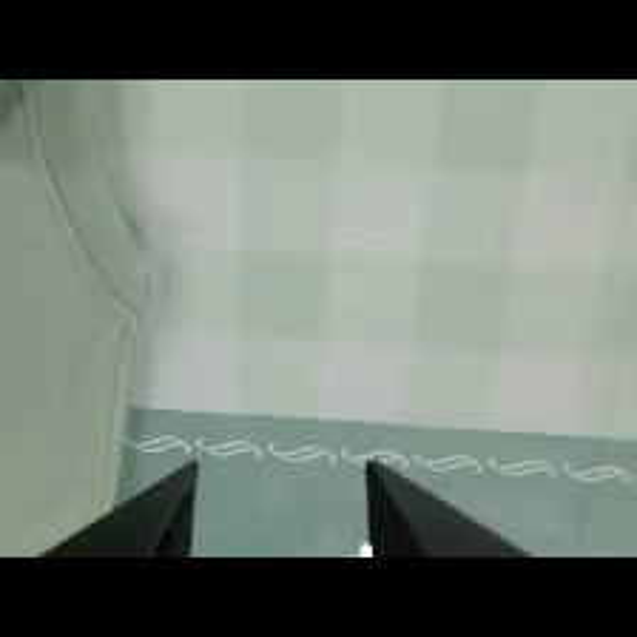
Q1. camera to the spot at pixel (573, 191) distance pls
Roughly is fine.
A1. 0.29 m

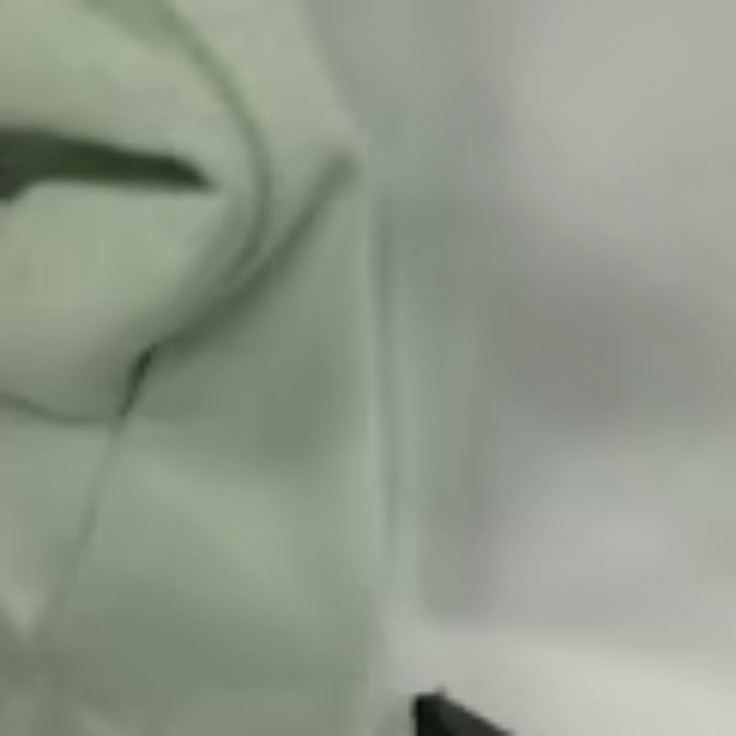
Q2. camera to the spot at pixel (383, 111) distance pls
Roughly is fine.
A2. 0.15 m

